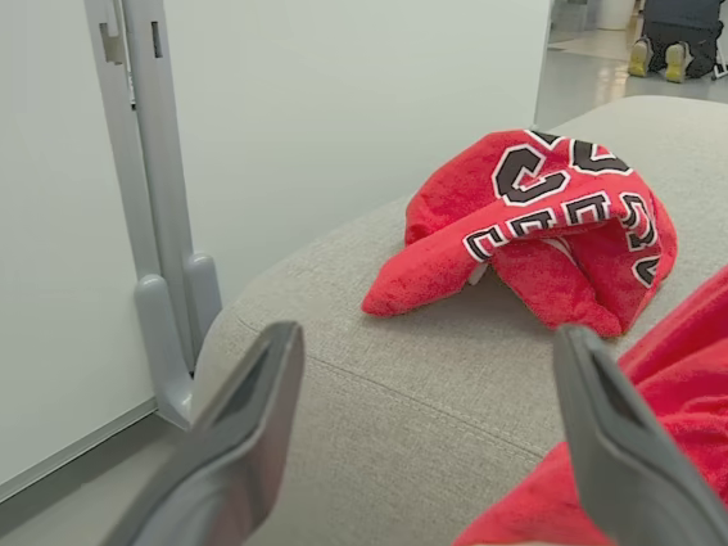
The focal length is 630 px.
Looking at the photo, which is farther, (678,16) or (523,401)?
(678,16)

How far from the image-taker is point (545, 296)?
0.37 meters

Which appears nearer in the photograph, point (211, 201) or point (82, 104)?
point (82, 104)

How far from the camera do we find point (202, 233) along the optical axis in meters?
0.77

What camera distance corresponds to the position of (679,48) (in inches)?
138.19

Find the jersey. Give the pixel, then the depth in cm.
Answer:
(538,226), 35.0 cm

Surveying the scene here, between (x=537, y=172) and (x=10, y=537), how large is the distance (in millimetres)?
655

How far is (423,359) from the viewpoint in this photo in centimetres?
39.4

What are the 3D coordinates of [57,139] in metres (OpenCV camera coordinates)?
(-0.279, -0.122, 0.598)

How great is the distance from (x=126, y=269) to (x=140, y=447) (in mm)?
246

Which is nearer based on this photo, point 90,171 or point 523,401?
point 523,401

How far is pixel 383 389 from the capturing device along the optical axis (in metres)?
0.39

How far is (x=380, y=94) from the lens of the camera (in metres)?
0.97

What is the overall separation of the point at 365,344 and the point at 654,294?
20.1 centimetres

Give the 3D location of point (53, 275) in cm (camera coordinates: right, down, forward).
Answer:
(-30.0, 0.3, 62.9)

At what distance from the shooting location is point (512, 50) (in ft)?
4.13

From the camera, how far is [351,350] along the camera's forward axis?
415 millimetres

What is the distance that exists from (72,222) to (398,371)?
0.40 meters
